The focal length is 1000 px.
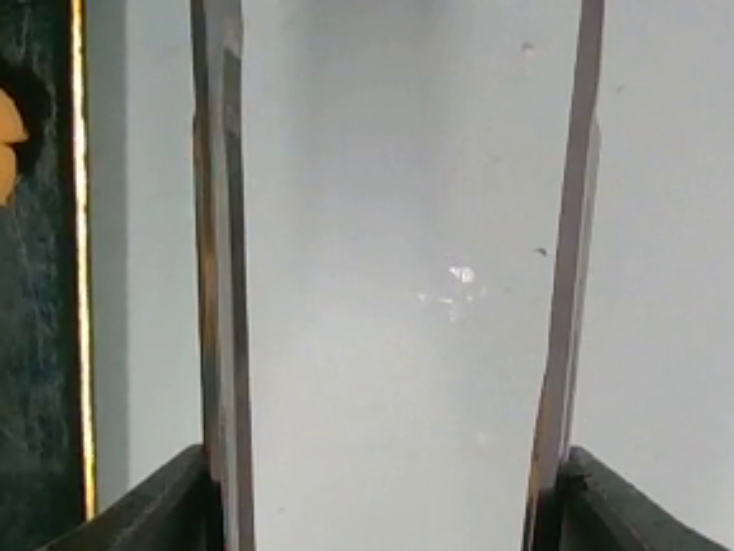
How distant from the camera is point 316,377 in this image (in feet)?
0.85

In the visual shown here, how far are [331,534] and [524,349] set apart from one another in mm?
76

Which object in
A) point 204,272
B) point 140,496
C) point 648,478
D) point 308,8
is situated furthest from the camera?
point 648,478

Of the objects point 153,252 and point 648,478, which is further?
point 648,478

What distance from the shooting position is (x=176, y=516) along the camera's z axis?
0.11 meters

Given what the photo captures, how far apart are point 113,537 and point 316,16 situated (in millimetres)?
152

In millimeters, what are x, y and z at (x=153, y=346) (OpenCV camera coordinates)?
(-54, 18, 253)

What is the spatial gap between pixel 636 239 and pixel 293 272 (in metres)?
0.09

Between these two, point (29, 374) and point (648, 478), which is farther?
point (648, 478)

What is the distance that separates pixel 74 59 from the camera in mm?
223

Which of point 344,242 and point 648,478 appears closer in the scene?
point 344,242

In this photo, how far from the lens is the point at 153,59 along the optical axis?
0.751 ft

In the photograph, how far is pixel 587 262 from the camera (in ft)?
0.82

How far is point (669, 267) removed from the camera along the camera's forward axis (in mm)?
252

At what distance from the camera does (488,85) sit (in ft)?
0.77

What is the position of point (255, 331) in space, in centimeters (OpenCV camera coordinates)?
(-2.8, 1.4, 25.3)

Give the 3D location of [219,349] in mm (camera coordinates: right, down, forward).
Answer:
(-37, 19, 254)

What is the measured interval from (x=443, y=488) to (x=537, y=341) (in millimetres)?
50

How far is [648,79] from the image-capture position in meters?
0.23

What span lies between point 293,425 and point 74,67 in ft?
0.34

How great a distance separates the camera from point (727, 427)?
0.885 ft

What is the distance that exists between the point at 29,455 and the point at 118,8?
11.6cm

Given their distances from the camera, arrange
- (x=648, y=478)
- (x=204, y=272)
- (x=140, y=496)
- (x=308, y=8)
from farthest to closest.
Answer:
(x=648, y=478), (x=204, y=272), (x=308, y=8), (x=140, y=496)
